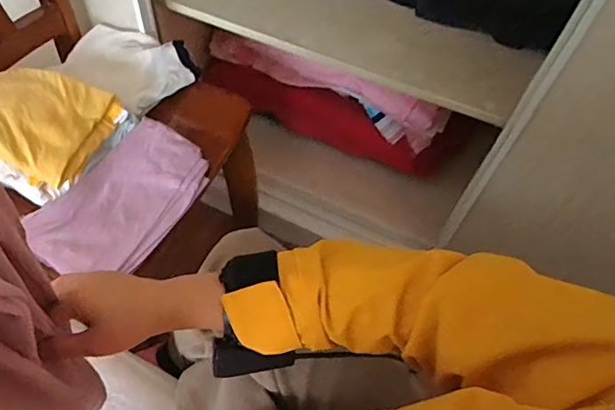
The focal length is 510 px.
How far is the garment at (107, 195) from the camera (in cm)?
81.3
